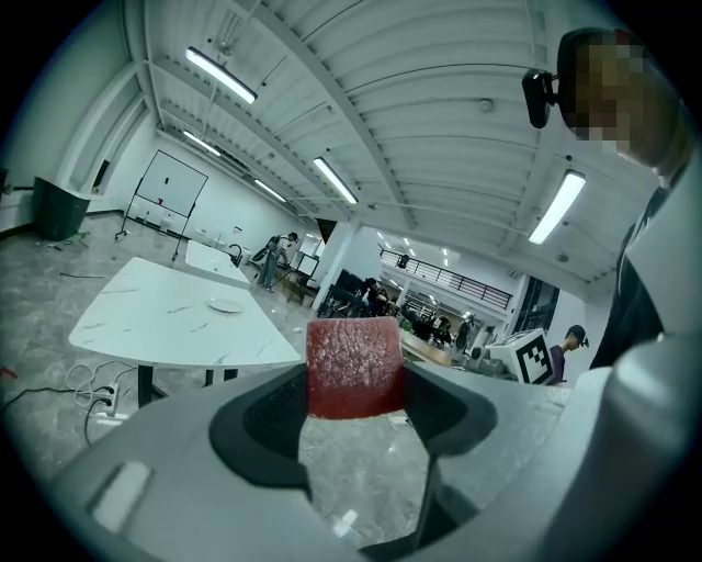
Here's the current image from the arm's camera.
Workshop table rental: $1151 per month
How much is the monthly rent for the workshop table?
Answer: $1151 per month
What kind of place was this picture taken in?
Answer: It looks like a large indoor workspace with a high, beamed ceiling and long strip lights.
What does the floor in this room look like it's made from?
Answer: It seems to be made of shiny grey stone or marble-look tile.
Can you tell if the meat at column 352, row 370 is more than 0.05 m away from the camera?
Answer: yes
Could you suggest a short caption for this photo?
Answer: Gripper holding a red block
